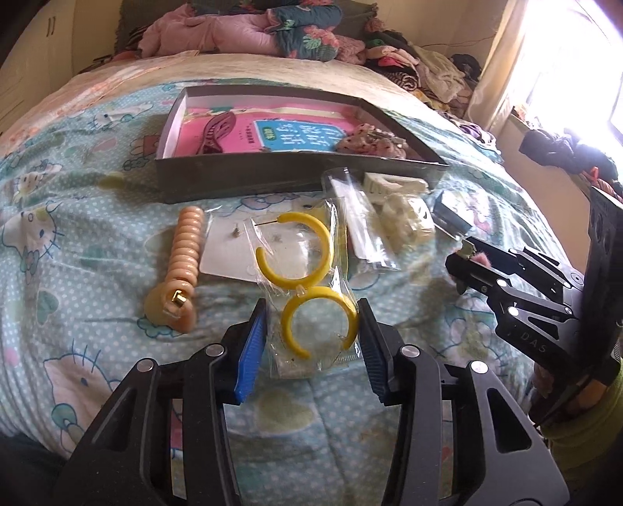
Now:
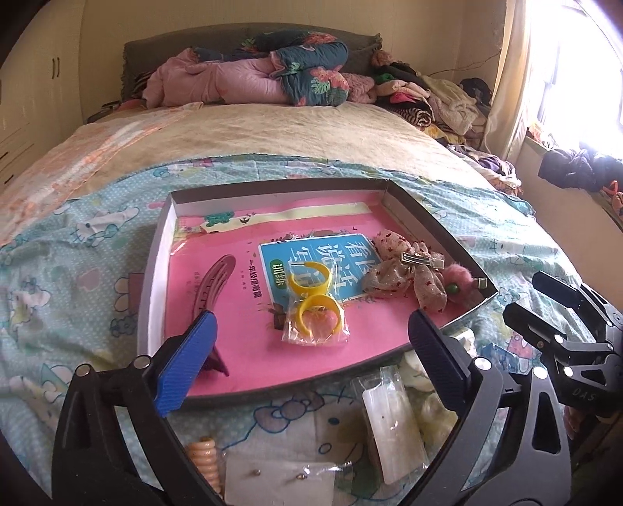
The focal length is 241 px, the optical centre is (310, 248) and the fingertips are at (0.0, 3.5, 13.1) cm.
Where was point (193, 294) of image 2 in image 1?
[199, 141]
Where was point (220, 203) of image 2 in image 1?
[224, 99]
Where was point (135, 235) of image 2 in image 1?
[149, 119]
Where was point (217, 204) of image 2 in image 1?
[221, 100]
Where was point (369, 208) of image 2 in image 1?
[344, 116]
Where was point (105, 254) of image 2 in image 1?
[121, 130]
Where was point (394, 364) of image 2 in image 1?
[357, 174]
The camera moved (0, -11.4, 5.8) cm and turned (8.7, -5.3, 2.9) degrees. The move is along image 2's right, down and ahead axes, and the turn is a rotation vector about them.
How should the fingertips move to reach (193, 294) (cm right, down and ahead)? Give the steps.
In image 1: (199, 141)
Lens distortion: too large to triangulate
Depth by eye ≈ 18.8 cm
Right of the camera ≈ -10.2 cm
Down from the camera ≈ 4.0 cm
From the fingertips = (right, down, depth) − fingertips = (-10.2, 4.0, 18.8) − (0.0, 3.5, 13.1) = (-10.2, 0.5, 5.7) cm
If I closed now, would that point be between the fingertips? no
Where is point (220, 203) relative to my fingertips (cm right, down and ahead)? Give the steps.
In image 1: (224, 99)
Lens distortion: too large to triangulate
Depth by eye ≈ 27.2 cm
Right of the camera ≈ -10.8 cm
Down from the camera ≈ -5.3 cm
From the fingertips = (right, down, depth) − fingertips = (-10.8, -5.3, 27.2) − (0.0, 3.5, 13.1) = (-10.8, -8.8, 14.1) cm
If I closed now, would that point be between the fingertips? no
